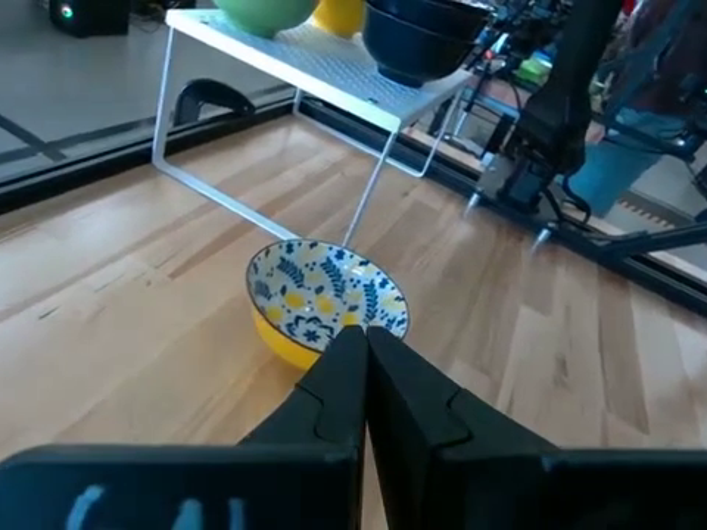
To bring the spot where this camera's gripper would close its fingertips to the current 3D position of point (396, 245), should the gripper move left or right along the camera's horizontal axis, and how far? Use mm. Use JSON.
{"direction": "right", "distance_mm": 43}

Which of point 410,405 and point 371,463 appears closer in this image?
point 410,405

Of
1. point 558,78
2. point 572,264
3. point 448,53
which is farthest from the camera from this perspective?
point 572,264

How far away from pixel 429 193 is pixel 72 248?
1.531 feet

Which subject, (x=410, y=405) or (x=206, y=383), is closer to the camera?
(x=410, y=405)

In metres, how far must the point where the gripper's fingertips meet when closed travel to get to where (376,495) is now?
0.213

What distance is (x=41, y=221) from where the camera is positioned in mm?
371

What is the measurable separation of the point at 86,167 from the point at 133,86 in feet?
8.831

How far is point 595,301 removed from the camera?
23.26 inches

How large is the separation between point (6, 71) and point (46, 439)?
2884mm

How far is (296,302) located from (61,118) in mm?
2340

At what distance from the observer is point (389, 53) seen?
17.62 inches

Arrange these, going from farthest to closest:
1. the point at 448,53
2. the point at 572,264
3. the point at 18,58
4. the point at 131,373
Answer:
the point at 18,58
the point at 572,264
the point at 448,53
the point at 131,373

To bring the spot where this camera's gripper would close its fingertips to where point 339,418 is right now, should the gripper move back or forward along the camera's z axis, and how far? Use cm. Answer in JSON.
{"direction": "back", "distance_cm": 4.6}

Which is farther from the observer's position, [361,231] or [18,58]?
[18,58]

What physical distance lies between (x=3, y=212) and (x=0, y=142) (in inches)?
77.52

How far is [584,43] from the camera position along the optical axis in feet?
1.834

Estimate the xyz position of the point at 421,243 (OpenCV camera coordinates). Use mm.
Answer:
(78, -24, 559)

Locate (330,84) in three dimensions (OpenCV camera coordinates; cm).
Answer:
(-1.9, -14.6, 38.7)

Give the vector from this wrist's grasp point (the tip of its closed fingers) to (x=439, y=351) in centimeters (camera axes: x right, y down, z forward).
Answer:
(7.0, 5.4, 30.6)

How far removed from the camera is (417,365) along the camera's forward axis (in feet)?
0.274

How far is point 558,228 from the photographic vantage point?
68.3cm

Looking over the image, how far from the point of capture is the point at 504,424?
64mm

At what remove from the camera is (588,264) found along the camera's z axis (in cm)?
67.4

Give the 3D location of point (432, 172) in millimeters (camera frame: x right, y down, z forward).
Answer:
(117, -138, 727)

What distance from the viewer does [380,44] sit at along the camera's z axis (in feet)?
1.459

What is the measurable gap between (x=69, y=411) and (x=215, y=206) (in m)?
0.256
